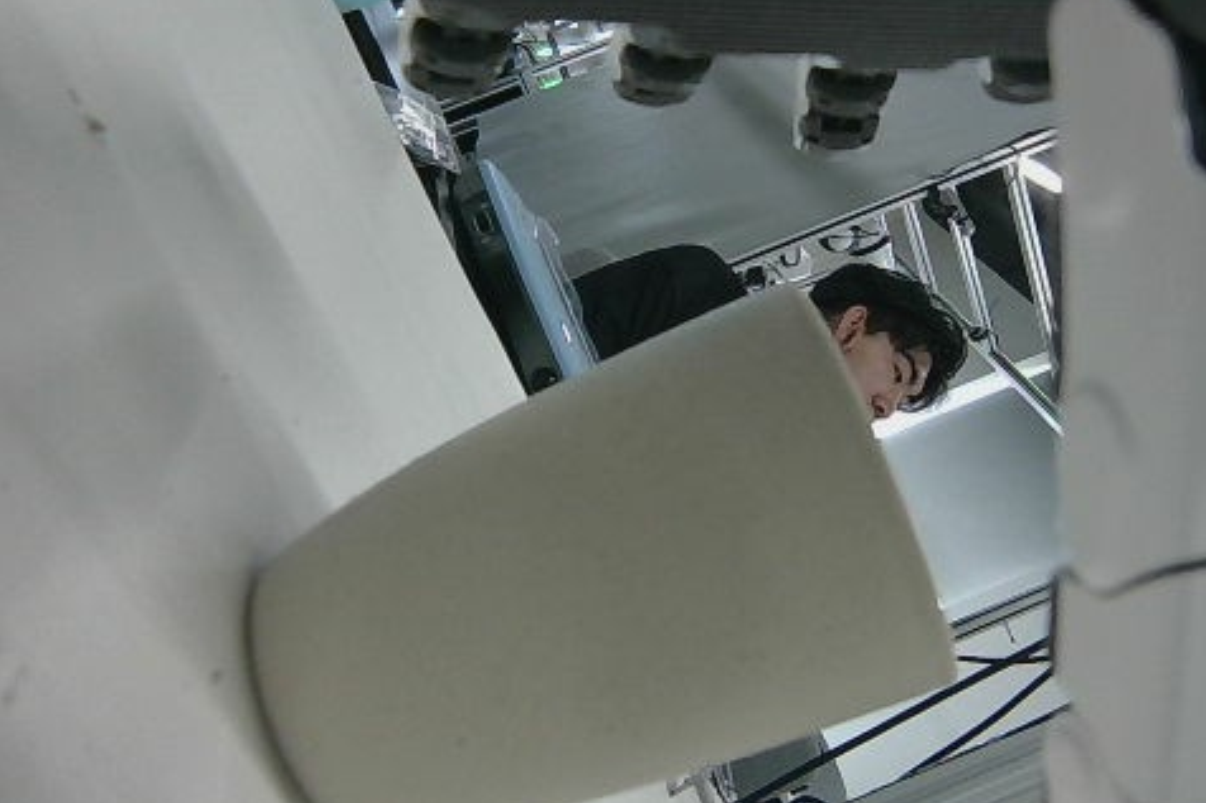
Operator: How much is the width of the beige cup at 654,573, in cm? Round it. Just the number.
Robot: 7
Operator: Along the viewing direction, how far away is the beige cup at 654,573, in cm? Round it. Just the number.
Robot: 18
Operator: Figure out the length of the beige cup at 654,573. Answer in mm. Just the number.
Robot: 109
